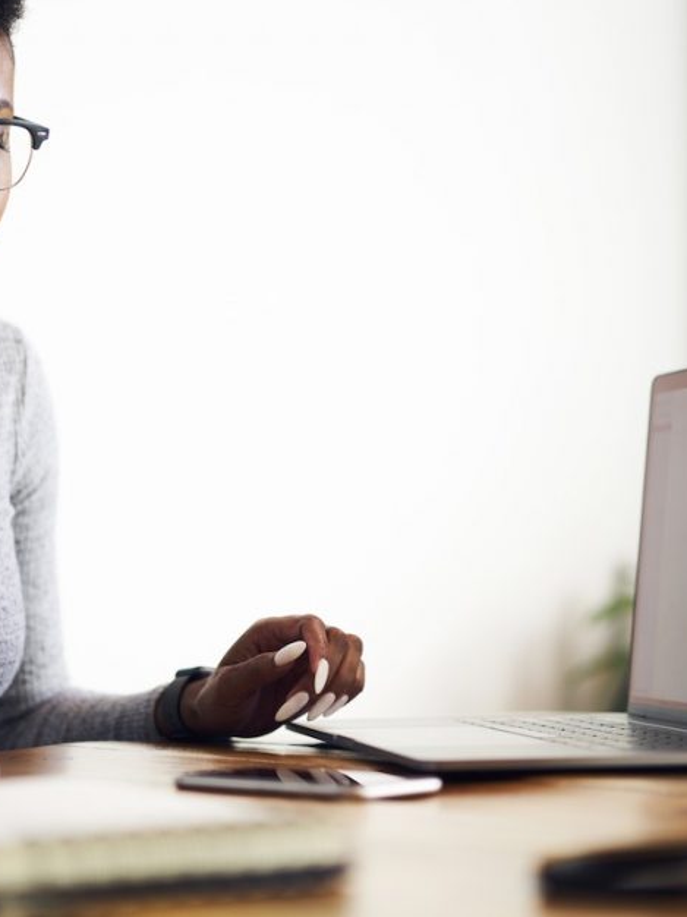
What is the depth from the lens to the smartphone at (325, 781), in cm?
99.8
